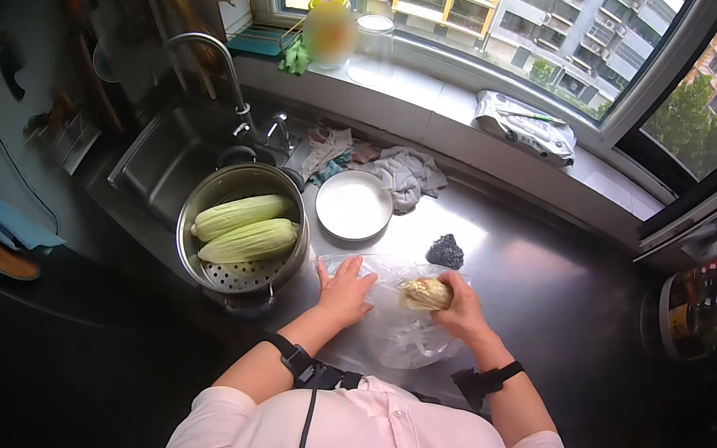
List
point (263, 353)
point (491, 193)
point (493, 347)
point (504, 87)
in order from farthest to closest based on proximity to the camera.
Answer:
point (491, 193) > point (504, 87) > point (493, 347) > point (263, 353)

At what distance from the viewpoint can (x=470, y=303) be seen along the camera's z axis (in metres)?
0.441

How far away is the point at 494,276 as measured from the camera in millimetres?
743

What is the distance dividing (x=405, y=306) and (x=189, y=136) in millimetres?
968

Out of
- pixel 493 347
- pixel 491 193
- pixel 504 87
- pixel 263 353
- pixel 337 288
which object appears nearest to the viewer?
pixel 263 353

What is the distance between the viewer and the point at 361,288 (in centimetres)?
51.6

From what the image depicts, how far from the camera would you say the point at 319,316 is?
1.418 ft

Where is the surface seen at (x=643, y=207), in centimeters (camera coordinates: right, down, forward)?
(77.3, -3.6, 52.0)

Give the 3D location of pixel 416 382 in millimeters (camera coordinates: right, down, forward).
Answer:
(124, 370, 602)

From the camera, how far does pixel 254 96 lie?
776mm

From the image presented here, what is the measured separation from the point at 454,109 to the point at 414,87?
11.2 centimetres

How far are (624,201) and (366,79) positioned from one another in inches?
29.27

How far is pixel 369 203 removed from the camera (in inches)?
26.77

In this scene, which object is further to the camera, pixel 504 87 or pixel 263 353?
pixel 504 87

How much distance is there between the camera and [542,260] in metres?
0.703

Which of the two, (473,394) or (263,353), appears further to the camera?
(473,394)

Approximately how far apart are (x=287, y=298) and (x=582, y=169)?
2.390 feet

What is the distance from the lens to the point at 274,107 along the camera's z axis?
78.0cm

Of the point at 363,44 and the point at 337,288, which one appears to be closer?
the point at 337,288

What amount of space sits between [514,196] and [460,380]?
517 millimetres

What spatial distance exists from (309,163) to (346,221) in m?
0.181

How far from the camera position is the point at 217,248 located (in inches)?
18.84

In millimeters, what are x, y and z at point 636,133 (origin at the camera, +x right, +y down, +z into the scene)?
(754, -243, 502)
